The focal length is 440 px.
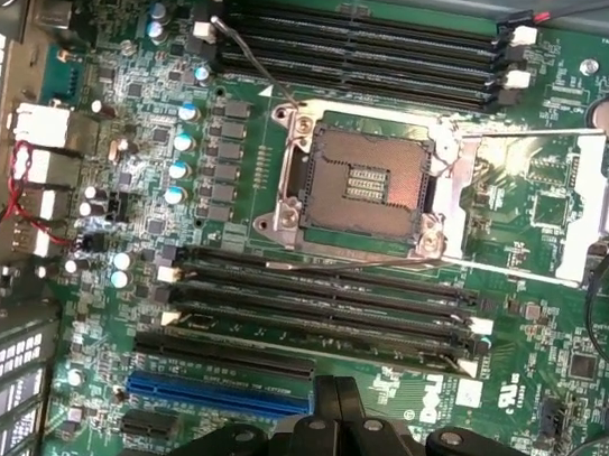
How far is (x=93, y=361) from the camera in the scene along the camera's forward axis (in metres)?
0.226

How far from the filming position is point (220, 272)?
21.9 centimetres

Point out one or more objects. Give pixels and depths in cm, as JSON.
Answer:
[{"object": "square metal processor socket", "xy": [362, 184], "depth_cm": 22.1}]

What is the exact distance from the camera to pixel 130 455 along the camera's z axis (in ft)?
0.725

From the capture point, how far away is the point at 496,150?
220 mm

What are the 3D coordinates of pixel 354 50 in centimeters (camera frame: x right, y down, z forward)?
(2.5, -8.8, 21.8)

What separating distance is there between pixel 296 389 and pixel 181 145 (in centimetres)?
13.5

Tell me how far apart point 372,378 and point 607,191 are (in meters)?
0.133

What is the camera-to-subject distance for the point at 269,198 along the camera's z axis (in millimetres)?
222

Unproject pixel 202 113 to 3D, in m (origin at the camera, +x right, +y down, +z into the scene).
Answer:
(-0.052, -0.058, 0.221)

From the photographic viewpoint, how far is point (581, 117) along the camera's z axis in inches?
8.64

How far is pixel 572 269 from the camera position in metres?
0.172

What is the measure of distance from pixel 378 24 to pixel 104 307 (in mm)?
199

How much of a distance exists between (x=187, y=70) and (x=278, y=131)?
0.184 feet

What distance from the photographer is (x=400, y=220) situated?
0.220 meters
